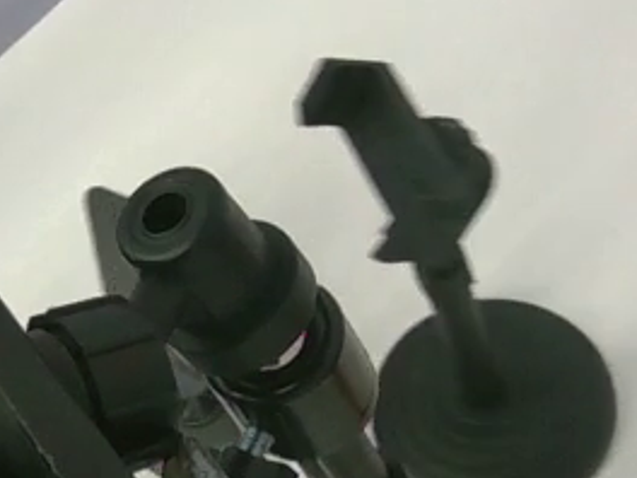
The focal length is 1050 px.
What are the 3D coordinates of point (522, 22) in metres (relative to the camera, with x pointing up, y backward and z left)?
(0.124, -0.665, -0.113)

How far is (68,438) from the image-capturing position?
12.5cm

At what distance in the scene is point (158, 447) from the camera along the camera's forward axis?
14.8 cm

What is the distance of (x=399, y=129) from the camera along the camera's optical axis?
361 millimetres

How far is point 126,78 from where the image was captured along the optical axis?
738 millimetres

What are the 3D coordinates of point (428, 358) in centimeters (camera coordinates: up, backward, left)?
(-6.0, -54.1, -5.2)

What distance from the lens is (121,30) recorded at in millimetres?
767

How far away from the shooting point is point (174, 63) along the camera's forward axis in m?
0.73

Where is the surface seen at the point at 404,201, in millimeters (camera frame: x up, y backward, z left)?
(11, -353, -25)

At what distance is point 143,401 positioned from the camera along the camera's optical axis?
0.15 m

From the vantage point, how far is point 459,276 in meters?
0.42

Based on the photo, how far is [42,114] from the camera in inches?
29.28
